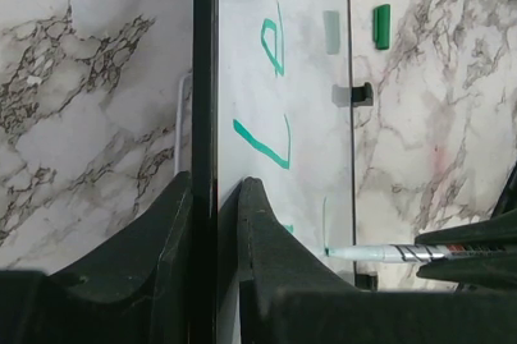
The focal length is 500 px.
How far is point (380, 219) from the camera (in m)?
0.441
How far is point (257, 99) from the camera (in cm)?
16.9
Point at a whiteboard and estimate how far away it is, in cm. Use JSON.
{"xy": [284, 27], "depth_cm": 20.9}
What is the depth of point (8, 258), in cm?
28.8
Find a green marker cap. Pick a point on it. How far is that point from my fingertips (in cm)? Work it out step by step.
Where the fingertips would meet: at (213, 192), depth ≈ 14.9 cm
Green marker cap: at (380, 13), depth ≈ 45.7 cm
Ahead = object depth - fingertip depth = 45.7 - 14.9 = 30.8 cm
Right of the fingertips ≈ 13.9 cm
Down from the fingertips ≈ -12.4 cm
Distance = √(ahead² + right² + down²) = √(30.8² + 13.9² + (-12.4)²) = 36.0 cm
